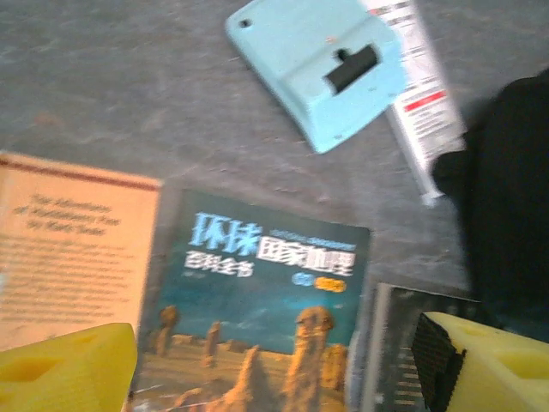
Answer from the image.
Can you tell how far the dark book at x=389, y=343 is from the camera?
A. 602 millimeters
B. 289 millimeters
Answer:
B
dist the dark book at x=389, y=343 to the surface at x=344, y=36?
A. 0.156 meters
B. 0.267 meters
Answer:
B
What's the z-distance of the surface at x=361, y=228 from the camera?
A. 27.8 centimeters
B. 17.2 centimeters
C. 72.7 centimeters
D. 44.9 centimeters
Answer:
A
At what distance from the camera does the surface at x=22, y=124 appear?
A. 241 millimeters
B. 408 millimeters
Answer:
A
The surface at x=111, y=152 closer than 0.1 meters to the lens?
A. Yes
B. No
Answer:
B
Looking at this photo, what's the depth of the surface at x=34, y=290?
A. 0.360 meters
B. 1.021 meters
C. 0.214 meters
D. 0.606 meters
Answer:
C
